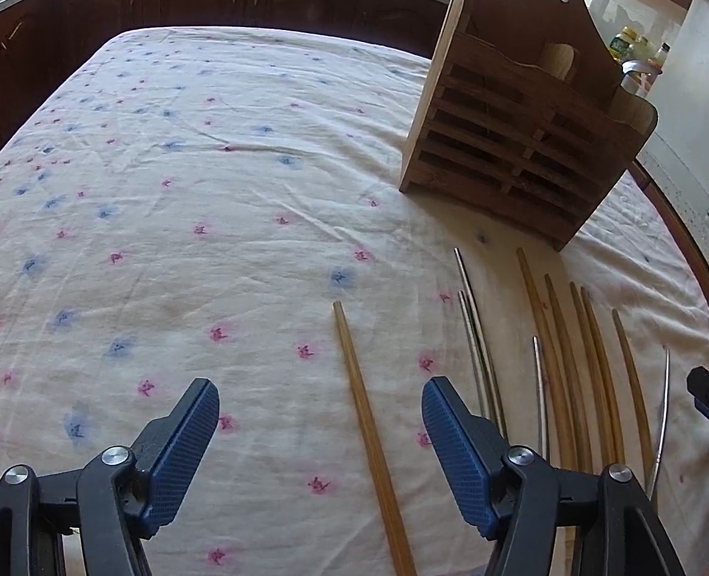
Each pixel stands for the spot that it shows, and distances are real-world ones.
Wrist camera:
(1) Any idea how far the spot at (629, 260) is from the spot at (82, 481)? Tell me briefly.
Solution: They're about 409mm apart.
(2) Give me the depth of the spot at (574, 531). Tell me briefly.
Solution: Depth: 134mm.
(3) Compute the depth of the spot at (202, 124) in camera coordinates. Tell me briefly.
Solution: The spot at (202, 124) sits about 241mm away.
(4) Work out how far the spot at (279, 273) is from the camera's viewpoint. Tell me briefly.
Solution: 180mm.
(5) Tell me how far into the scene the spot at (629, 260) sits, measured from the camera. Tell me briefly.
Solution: About 289mm.
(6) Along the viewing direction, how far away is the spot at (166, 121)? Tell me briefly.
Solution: 235mm, roughly.
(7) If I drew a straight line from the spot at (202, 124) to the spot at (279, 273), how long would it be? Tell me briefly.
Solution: Close to 149mm.
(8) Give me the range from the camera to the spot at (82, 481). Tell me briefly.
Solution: Around 56mm.
